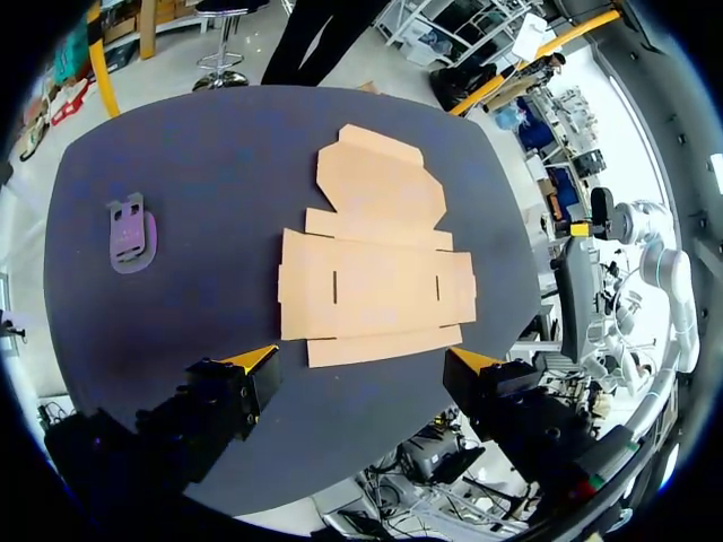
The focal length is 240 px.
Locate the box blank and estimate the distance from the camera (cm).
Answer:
(377,265), 35.9 cm

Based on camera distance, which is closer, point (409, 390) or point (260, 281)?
point (260, 281)

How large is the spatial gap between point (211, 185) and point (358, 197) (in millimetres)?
223

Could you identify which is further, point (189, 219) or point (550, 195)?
point (550, 195)

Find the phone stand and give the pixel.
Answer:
(131, 234)

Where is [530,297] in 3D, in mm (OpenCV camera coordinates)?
(517, 102, 605)

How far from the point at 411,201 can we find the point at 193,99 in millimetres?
447

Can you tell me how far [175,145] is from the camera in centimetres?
23.9

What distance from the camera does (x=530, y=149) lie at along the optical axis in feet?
10.150

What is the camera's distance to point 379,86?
5.183 feet

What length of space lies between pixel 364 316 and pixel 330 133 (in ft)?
1.014

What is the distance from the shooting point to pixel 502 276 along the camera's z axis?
53.0 cm

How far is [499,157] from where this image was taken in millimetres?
2391

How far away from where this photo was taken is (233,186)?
27.9cm

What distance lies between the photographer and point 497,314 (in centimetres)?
49.4

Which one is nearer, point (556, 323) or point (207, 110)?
point (207, 110)

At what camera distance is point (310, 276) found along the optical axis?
307 millimetres

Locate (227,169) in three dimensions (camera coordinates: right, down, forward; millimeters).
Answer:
(-191, -134, 277)

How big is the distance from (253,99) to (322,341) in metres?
0.412
